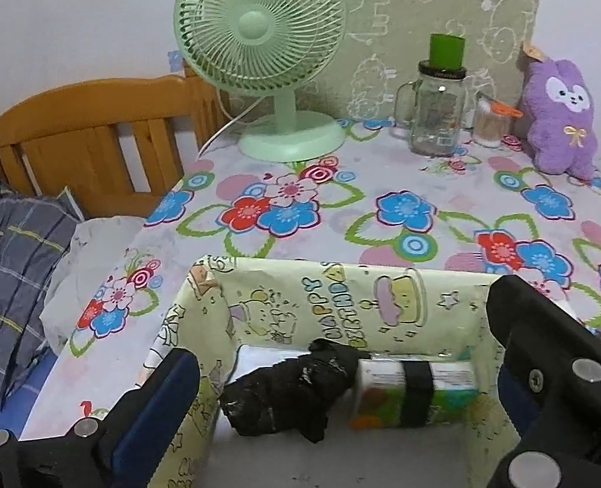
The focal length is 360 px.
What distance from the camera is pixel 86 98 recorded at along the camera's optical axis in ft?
2.190

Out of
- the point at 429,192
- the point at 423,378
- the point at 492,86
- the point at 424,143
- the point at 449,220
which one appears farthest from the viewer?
the point at 492,86

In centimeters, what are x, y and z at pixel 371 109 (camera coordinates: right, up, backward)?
(12.7, 25.2, -63.0)

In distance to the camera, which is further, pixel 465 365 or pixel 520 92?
pixel 520 92

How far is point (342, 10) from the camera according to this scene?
14.31 inches

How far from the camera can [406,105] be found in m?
0.541

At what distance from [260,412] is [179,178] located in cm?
66.9

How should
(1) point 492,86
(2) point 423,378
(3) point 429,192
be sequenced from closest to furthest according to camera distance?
1. (2) point 423,378
2. (3) point 429,192
3. (1) point 492,86

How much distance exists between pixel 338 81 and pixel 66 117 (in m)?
0.650

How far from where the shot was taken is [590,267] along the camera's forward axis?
31.4 centimetres

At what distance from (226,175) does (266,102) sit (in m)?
0.238

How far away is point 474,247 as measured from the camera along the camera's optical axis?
35.6cm

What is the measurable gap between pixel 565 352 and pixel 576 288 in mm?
336

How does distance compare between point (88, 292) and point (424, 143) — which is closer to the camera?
point (88, 292)

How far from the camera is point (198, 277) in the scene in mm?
219

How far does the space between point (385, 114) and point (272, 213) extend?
1.134ft

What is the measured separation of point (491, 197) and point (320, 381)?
0.355m

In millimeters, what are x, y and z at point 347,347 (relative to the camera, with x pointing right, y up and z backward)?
(28, -65, -218)

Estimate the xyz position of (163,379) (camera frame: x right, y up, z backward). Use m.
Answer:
(-0.040, -0.038, -0.092)

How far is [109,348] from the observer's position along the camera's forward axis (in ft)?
0.957

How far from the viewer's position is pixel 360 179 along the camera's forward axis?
473 millimetres

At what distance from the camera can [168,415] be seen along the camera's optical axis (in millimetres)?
89

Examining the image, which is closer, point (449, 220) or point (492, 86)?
point (449, 220)
